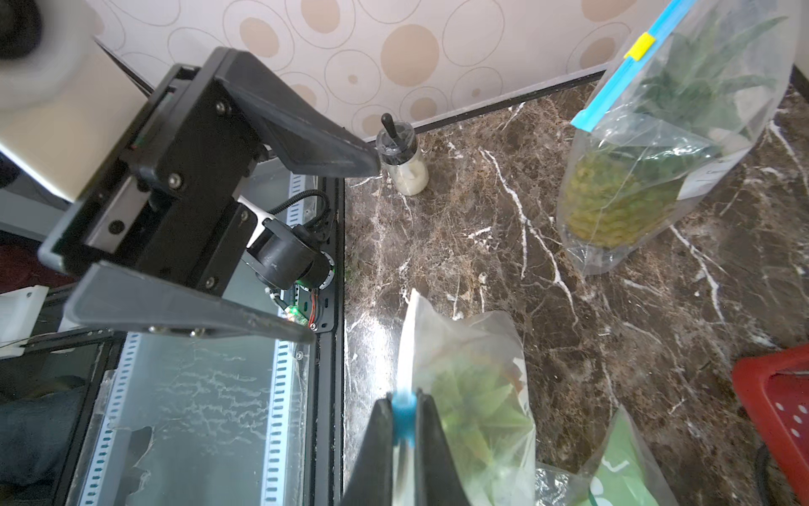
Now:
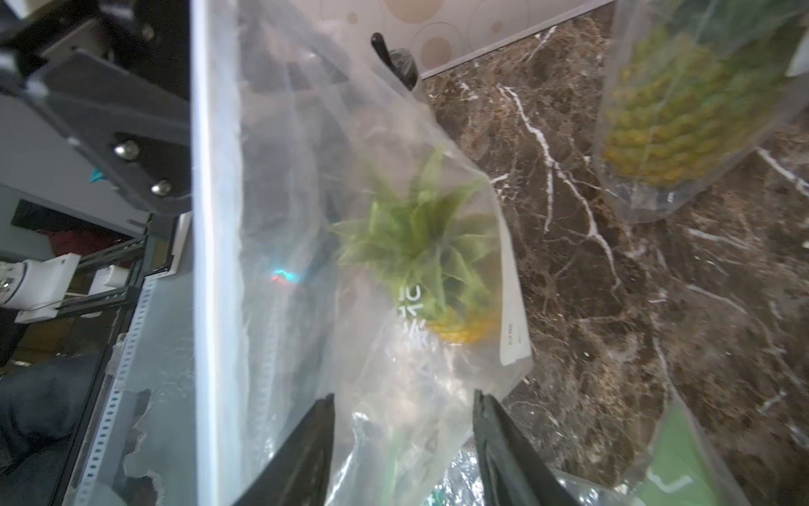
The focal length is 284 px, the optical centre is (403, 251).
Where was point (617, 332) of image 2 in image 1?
[577, 358]
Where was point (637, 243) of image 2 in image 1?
[589, 289]
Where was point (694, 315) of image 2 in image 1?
[628, 345]
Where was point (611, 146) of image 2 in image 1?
[570, 218]
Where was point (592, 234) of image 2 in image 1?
[557, 281]
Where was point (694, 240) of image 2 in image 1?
[627, 288]
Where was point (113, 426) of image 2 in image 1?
[107, 467]
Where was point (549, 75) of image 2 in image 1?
[520, 145]
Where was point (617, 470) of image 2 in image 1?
[580, 464]
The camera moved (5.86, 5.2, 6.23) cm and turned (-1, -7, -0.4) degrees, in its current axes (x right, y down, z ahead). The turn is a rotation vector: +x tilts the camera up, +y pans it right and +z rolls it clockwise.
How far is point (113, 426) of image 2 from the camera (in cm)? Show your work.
In image 1: (107, 467)
Lens distortion: small, but non-square pixels can throw off triangulation
Depth by eye ≈ 50.7 cm
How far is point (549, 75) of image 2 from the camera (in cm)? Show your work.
In image 1: (520, 145)
Lens distortion: small, but non-square pixels can throw off triangulation
Depth by eye ≈ 39.9 cm
